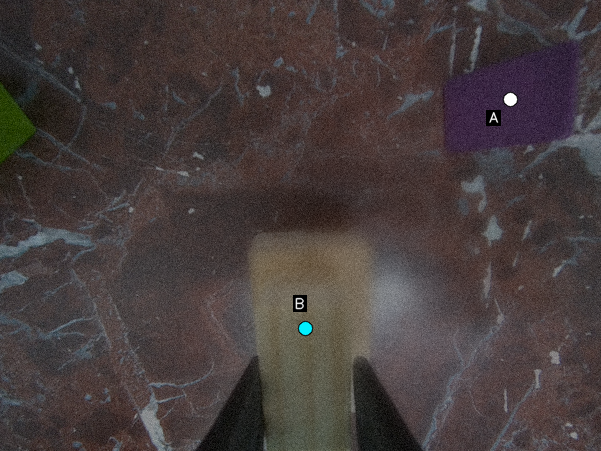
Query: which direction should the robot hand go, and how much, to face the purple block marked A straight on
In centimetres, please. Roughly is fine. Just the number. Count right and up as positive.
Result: [+8, +8]
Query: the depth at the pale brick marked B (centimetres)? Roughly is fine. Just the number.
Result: 8
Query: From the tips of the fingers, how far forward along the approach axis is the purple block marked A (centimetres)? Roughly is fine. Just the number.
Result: 5
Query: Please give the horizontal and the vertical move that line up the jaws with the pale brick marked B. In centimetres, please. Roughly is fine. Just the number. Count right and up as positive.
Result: [+0, +3]
